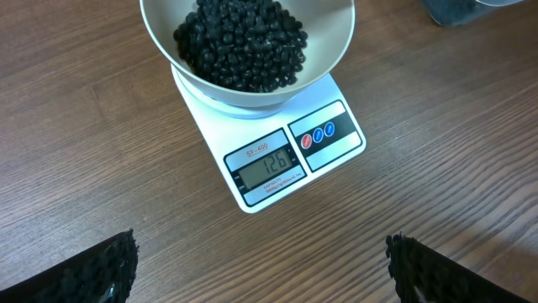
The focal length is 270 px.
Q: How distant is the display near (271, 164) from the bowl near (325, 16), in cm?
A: Straight line: 15.0 centimetres.
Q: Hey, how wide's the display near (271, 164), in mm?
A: Best guess: 20 millimetres.
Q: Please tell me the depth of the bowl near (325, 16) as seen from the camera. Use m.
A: Estimated at 0.257 metres.
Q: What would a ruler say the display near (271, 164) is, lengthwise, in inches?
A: Roughly 2.0 inches.
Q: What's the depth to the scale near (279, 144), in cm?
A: 27.5 centimetres or so.
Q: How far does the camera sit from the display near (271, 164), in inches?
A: It's about 10.7 inches away.
